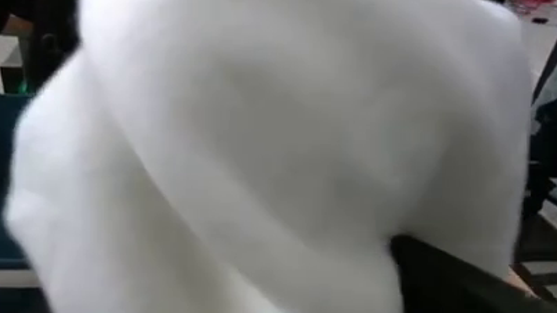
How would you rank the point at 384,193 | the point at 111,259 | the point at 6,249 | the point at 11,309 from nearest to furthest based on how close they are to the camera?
the point at 111,259
the point at 384,193
the point at 11,309
the point at 6,249

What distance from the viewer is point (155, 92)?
0.068 metres

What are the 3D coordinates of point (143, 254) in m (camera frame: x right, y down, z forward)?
(-0.021, 0.015, 0.068)

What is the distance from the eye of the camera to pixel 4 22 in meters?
0.142

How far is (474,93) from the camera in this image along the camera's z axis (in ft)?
0.290

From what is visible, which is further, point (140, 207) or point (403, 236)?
point (403, 236)

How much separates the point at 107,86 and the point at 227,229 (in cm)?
2.9

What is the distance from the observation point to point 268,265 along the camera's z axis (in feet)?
0.236

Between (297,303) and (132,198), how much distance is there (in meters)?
0.031

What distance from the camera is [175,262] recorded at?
0.069 metres

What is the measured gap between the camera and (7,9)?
0.464ft

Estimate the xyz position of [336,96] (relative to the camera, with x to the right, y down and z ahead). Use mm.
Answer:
(10, -10, 80)

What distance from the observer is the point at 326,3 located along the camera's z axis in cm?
8.0

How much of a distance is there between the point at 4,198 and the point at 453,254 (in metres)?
0.616

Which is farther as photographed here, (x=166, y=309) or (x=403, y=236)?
(x=403, y=236)

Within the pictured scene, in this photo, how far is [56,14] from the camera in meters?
0.122

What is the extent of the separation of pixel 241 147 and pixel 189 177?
0.033 feet

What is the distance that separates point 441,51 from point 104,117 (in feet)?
0.200

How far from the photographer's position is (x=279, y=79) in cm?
7.5

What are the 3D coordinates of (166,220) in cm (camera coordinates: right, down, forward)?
(-1.8, 1.0, 7.0)

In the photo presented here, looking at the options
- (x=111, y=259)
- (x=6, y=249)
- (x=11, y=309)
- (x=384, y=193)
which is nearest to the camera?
(x=111, y=259)
